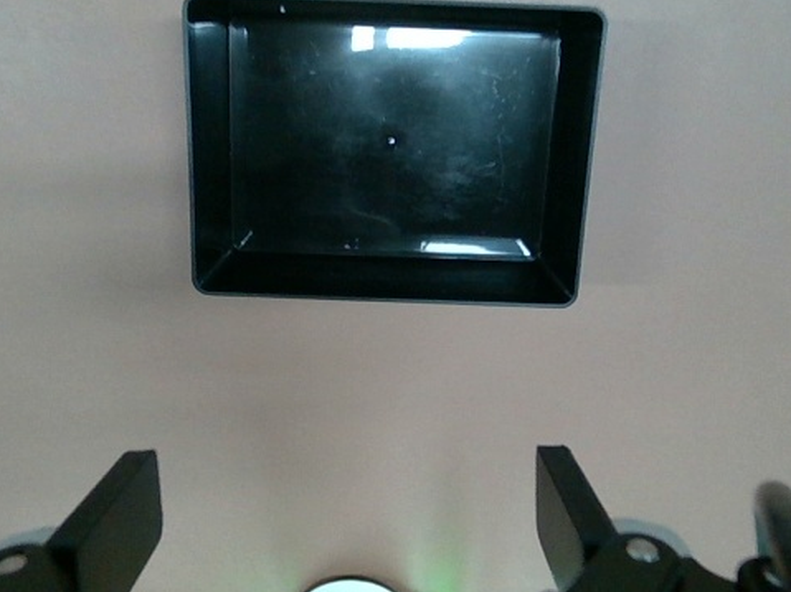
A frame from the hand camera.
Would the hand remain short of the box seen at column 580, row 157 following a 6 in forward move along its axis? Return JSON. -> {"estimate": true}
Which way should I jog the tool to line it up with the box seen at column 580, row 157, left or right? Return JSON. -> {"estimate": "right"}
